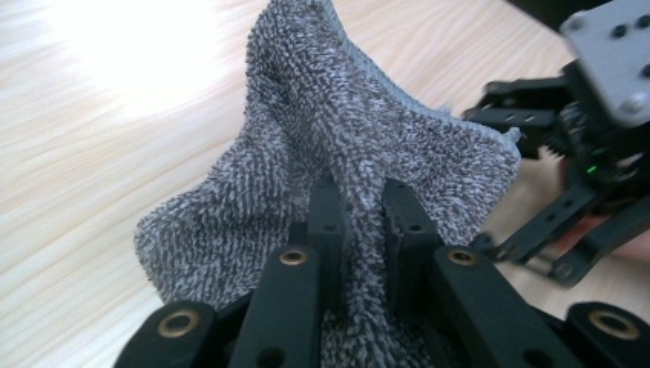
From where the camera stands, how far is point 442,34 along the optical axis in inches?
12.79

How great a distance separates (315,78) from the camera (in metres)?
0.12

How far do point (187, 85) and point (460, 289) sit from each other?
233mm

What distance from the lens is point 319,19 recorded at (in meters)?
0.14

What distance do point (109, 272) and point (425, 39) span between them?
313mm

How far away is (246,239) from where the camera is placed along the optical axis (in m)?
0.11

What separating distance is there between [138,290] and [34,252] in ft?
0.19

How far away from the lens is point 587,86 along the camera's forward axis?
0.528ft

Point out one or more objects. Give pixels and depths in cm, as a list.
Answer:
- cloth (338, 124): 10.4 cm

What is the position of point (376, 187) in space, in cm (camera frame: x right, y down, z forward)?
(1.5, 0.1, 9.6)

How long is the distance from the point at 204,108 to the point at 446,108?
189 mm

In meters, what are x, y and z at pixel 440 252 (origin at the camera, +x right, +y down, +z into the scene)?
(0.025, 0.015, 0.072)

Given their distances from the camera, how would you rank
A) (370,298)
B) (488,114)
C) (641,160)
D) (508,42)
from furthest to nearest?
(508,42) → (488,114) → (641,160) → (370,298)

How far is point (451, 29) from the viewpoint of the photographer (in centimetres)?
33.2

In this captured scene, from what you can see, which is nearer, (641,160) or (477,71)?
(641,160)

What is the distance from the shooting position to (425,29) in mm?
324

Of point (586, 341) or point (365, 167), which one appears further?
point (365, 167)

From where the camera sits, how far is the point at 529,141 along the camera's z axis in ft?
0.62
